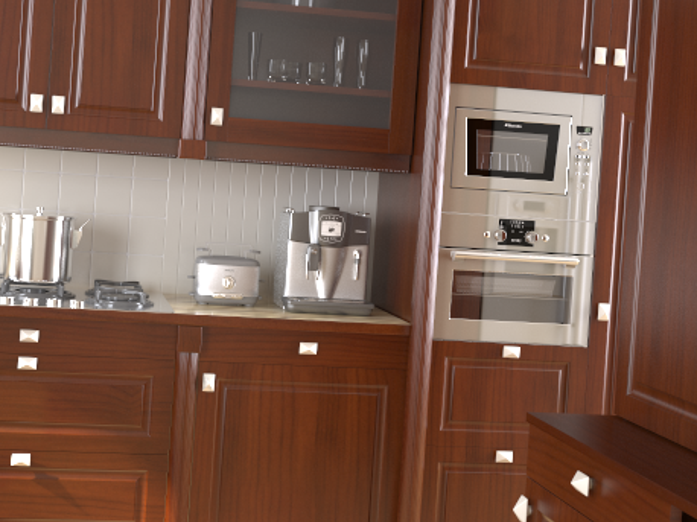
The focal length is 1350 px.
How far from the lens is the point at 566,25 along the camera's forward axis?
402 cm

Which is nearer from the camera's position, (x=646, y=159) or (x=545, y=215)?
(x=646, y=159)

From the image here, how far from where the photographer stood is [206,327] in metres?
3.87

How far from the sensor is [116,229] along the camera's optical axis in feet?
14.3

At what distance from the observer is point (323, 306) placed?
4059 mm

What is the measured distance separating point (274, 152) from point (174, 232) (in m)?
0.58

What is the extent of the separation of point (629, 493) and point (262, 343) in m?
1.87

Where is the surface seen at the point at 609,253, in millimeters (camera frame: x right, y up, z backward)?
(789, 25, -4101)

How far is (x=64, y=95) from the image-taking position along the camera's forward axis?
3.86 m

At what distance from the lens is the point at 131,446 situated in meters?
3.85

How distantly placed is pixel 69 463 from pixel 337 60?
4.62ft

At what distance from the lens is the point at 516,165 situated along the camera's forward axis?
403 cm

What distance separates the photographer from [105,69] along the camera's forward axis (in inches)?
153

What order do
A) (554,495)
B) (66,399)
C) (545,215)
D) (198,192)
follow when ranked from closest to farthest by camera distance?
1. (554,495)
2. (66,399)
3. (545,215)
4. (198,192)

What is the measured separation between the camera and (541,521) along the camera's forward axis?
8.43ft

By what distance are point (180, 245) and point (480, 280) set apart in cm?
103

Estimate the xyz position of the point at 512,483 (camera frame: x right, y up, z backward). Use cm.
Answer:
(49, -66, -409)

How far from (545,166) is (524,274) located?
331 mm

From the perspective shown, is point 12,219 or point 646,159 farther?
point 12,219

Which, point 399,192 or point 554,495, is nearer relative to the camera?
point 554,495

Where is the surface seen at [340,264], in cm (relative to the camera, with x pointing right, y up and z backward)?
(-3, -1, -415)

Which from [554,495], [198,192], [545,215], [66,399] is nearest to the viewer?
[554,495]

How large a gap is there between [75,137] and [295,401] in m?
1.00
